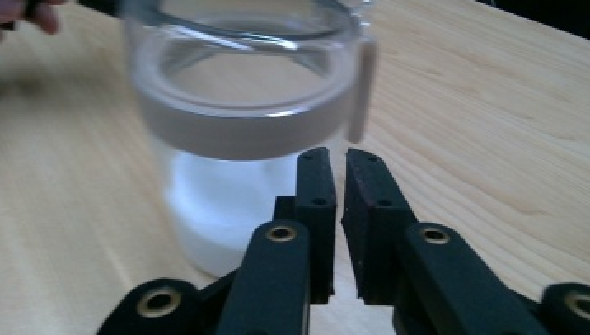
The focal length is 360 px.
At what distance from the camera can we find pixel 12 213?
185 mm

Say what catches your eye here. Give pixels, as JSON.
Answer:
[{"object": "jar", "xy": [243, 117]}, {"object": "white latch", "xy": [358, 89]}]

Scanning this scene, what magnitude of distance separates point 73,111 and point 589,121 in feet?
1.281

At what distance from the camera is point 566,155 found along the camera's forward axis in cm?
24.3

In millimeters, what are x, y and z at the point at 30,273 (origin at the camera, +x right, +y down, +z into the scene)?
(-117, 47, 162)

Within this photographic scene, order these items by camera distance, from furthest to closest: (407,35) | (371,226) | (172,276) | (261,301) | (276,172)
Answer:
(407,35) → (172,276) → (276,172) → (371,226) → (261,301)

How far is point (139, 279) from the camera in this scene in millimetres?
162

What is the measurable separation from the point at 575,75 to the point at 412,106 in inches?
7.72

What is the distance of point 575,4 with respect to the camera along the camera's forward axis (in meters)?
1.272

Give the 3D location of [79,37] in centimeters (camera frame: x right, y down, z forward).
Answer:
(-19.7, -11.9, 33.3)

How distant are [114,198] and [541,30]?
0.489 m

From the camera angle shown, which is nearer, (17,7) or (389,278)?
(389,278)

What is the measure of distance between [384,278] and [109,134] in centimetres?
21.4

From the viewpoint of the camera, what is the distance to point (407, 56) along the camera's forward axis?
34.3 cm

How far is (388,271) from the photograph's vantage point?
0.076 meters

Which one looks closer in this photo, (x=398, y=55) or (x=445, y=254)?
(x=445, y=254)

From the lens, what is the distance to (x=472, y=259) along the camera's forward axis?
6.2 centimetres

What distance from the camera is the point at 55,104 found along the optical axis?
254 millimetres
